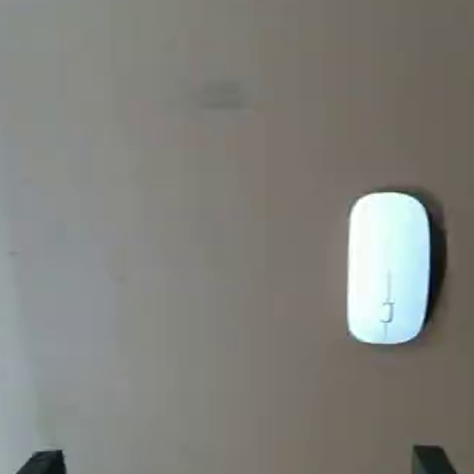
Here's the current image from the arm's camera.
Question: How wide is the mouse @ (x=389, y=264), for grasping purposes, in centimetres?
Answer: 6.0 centimetres

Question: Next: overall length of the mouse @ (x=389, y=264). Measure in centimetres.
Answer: 11.1 centimetres

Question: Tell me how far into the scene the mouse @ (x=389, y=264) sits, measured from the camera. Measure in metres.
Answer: 0.418 metres

